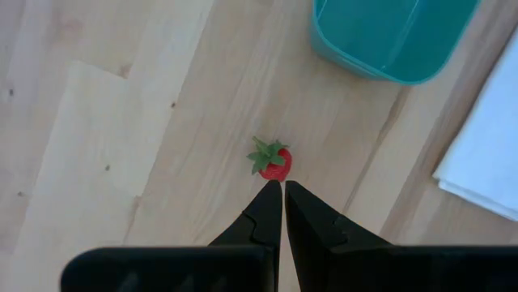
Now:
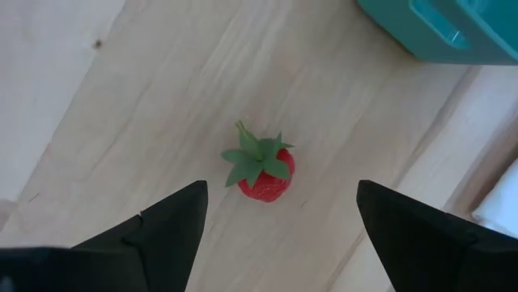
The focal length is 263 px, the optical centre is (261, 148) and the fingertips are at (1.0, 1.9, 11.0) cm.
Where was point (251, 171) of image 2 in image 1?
[264, 164]
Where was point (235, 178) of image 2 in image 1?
[256, 169]
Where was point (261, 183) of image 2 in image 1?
[269, 170]
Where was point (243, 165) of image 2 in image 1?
[260, 161]
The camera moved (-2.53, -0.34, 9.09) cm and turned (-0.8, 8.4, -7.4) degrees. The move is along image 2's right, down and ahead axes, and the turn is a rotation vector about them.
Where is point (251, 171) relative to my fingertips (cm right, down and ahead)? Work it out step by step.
Match in image 1: (264, 164)
Lens distortion: small
Without the rotation = (264, 164) rotated by (0.8, -8.4, 7.4) degrees = (223, 158)
Disparity in x = 223 − 251 = -28 px
Pixels from centre = 223 − 261 = -38 px
Depth = (focal length × move right − pixels from centre × move ahead) ÷ disparity = (263 × (-2.53) − (-38) × 9.09) ÷ (-28) = (-665.39 − (-345.42)) ÷ (-28) = -319.97 ÷ (-28) = 11.4 cm
Right of the camera = (x − centre x) × depth ÷ focal length = (251 − 261) × 11.4 ÷ 263 = -0.4 cm
Down from the camera = (y − centre y) × depth ÷ focal length = (171 − 148) × 11.4 ÷ 263 = 1.0 cm
From the fingertips = (right, down, depth) − fingertips = (-0.4, 1.0, 11.4) − (1.0, 1.9, 11.0) = (-1.4, -0.9, 0.4) cm
Between the fingers? maybe
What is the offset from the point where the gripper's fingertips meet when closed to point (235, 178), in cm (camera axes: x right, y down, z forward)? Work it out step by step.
Match in image 1: (256, 169)
Lens distortion: small
Without the rotation = (256, 169) rotated by (0.8, -8.4, 7.4) degrees = (215, 162)
Disparity in x = 215 − 235 = -20 px
Pixels from centre = 215 − 261 = -46 px
Depth = (focal length × move right − pixels from centre × move ahead) ÷ disparity = (263 × (-2.53) − (-46) × 9.09) ÷ (-20) = (-665.39 − (-418.14)) ÷ (-20) = -247.25 ÷ (-20) = 12.4 cm
Right of the camera = (x − centre x) × depth ÷ focal length = (235 − 261) × 12.4 ÷ 263 = -1.2 cm
Down from the camera = (y − centre y) × depth ÷ focal length = (178 − 148) × 12.4 ÷ 263 = 1.4 cm
From the fingertips = (right, down, depth) − fingertips = (-1.2, 1.4, 12.4) − (1.0, 1.9, 11.0) = (-2.2, -0.5, 1.4) cm
Between the fingers? maybe
